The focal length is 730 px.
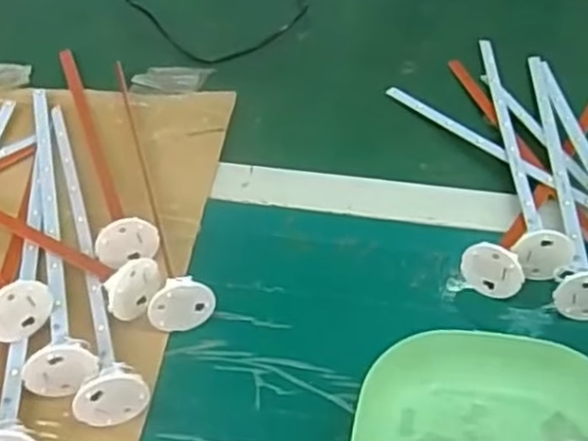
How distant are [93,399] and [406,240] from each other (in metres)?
0.222

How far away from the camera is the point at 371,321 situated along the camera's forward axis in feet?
1.488

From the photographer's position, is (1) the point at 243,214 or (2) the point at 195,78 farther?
(2) the point at 195,78

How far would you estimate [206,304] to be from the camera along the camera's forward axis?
44.3 cm

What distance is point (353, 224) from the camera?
0.504 metres

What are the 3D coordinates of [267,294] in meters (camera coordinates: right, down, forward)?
(-0.016, 0.047, 0.469)

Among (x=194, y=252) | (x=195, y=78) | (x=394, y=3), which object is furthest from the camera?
(x=394, y=3)

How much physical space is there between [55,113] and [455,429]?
0.396 m

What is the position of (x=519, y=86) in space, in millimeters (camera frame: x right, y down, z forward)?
(197, -117, 621)

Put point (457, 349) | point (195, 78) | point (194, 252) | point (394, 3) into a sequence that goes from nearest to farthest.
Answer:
point (457, 349)
point (194, 252)
point (195, 78)
point (394, 3)

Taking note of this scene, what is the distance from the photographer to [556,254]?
44.8cm

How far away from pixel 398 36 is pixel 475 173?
204mm

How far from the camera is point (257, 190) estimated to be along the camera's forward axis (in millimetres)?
534

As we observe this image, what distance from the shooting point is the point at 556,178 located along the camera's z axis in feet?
1.687

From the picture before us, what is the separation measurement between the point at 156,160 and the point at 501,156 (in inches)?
10.21

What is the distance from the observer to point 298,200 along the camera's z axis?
52.6cm

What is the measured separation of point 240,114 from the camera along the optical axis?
60.3 cm

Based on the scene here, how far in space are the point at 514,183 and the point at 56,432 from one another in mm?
338

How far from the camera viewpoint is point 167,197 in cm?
52.1

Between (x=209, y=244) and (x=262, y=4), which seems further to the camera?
(x=262, y=4)

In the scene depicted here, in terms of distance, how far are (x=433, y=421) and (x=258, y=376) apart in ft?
0.339

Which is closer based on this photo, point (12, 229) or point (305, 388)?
point (305, 388)

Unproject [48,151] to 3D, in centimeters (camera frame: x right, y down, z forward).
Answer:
(-18.4, -5.3, 56.3)
